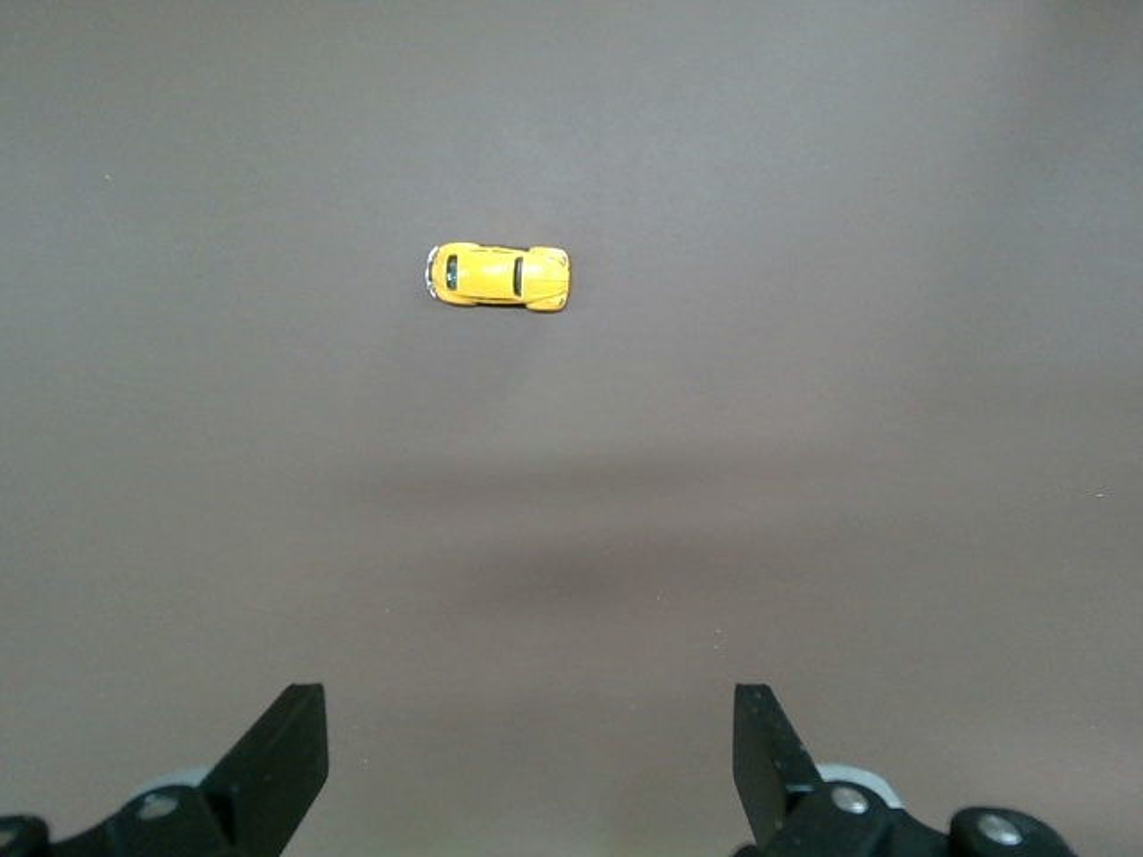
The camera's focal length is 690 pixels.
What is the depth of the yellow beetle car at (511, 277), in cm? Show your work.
True size ≈ 11.1 cm
Opposite edges: (425, 273), (568, 280)
Apparent size = √((568 - 425)² + (280 - 273)²) = 143 px
Depth = focal length × true size / apparent size = 690 × 11.1 / 143 = 53.6 cm
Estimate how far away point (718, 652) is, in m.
0.608
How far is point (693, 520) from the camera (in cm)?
58.6
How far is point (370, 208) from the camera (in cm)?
54.1
